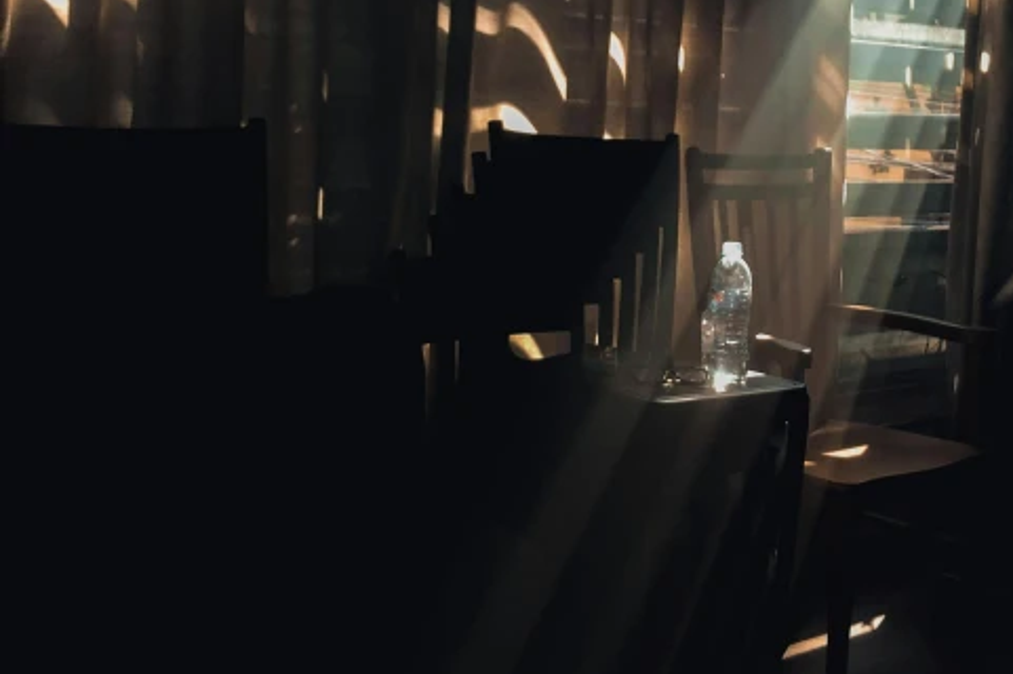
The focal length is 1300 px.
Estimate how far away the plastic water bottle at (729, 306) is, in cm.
268.2
